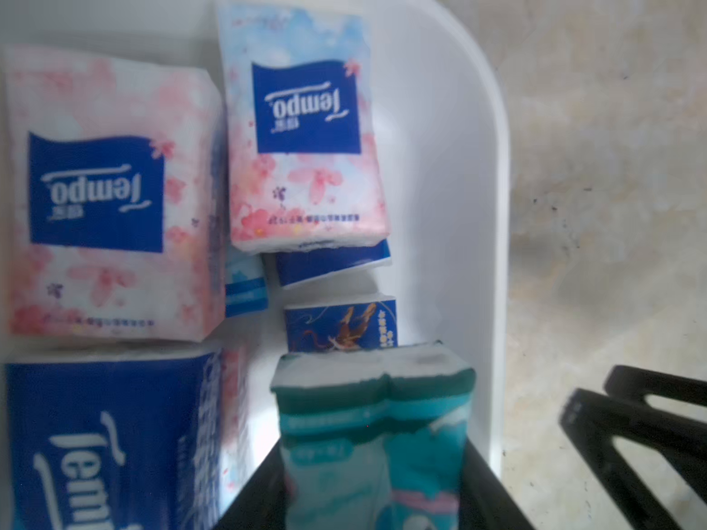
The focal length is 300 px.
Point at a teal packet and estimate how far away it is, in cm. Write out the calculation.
Position in the image: (375, 410)
Endpoints: (280, 443), (465, 443)
Span in the image = 465 - 280 = 185 px
Physical span: about 4.2 cm
Distance from the camera = focal length * physical span / span in the image = 300 * 4.2 / 185 = 6.8 cm
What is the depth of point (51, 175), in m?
0.081
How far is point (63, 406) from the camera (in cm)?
8.3
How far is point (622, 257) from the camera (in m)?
0.226
